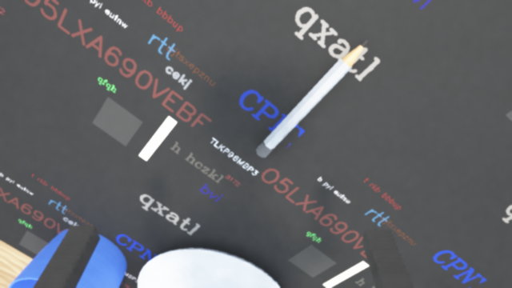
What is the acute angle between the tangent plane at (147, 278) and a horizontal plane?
about 30 degrees
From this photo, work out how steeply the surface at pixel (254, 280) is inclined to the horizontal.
about 0 degrees
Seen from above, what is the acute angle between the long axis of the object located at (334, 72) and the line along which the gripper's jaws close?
about 54 degrees
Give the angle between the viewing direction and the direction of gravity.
about 33 degrees
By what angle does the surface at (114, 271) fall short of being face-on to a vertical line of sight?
about 86 degrees
